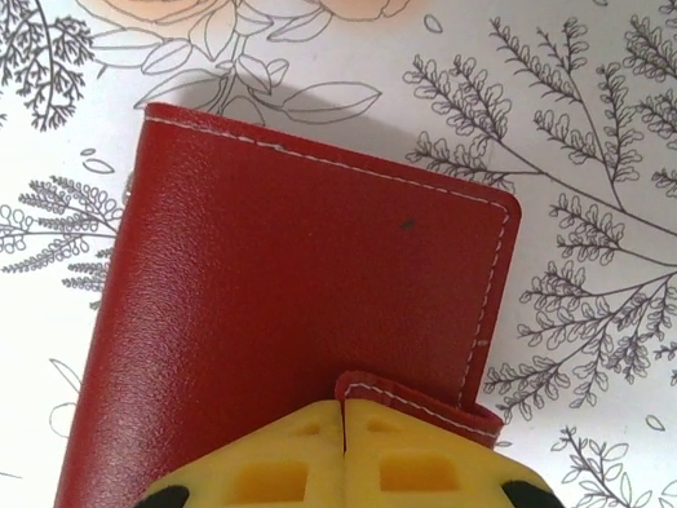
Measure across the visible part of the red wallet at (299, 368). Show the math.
Physical size ~ 7.8 cm
Edges: (97, 321), (492, 414)
Size in the image = sqrt((492 - 97)**2 + (414 - 321)**2) = 406 px
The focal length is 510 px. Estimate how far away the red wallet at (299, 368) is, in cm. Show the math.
Depth = focal length * physical size / size in the image = 510 * 7.8 / 406 = 9.8 cm
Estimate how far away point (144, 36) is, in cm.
10.2
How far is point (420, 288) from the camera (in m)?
0.095
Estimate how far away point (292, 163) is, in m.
0.090
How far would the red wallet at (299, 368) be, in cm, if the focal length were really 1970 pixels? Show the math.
Depth = focal length * physical size / size in the image = 1970 * 7.8 / 406 = 37.8 cm
